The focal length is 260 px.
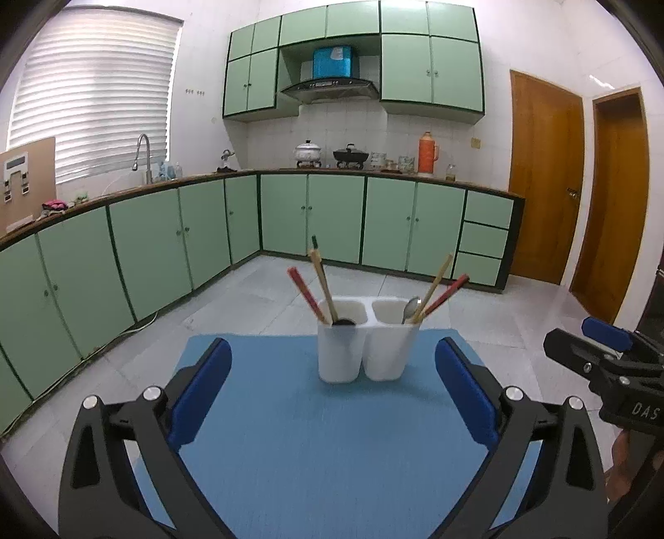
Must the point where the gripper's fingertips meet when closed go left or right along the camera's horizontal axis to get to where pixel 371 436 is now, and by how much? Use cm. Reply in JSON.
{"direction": "right", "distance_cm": 5.0}

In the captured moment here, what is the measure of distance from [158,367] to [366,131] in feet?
7.818

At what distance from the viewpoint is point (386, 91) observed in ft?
4.980

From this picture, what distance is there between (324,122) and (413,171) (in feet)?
3.505

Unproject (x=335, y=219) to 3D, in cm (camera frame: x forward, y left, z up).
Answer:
(195.1, -0.8, 40.9)

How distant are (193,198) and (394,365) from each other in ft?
5.070

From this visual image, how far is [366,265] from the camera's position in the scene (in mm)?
2010

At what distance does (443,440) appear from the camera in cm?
27.1

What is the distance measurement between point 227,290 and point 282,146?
163.1 cm

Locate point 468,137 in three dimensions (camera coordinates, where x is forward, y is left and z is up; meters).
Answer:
(1.811, -1.191, 1.195)

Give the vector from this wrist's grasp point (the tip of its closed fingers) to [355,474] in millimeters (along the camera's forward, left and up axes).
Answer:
(105, -26, -207)

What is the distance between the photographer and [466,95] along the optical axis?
4.362ft

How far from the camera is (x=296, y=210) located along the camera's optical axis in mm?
2030

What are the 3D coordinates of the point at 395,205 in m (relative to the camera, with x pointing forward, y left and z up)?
(1.749, -0.440, 0.479)

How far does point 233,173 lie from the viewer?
1.726 meters

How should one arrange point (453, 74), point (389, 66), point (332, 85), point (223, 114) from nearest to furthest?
point (453, 74) → point (389, 66) → point (332, 85) → point (223, 114)

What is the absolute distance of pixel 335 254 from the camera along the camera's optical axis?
2.066 m

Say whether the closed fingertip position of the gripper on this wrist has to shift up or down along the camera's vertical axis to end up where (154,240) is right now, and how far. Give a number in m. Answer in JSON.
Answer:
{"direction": "up", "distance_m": 0.216}

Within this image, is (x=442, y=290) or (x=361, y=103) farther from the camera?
(x=361, y=103)

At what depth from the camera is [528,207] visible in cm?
183.3

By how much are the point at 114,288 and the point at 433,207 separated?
2.036 metres

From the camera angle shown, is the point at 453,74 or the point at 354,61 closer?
the point at 453,74

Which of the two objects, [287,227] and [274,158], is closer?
[287,227]

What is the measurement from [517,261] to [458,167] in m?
1.089

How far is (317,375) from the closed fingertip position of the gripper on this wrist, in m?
0.299

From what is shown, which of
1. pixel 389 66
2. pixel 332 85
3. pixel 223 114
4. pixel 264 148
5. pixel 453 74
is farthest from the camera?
pixel 264 148

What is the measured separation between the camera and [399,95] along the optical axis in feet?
4.929
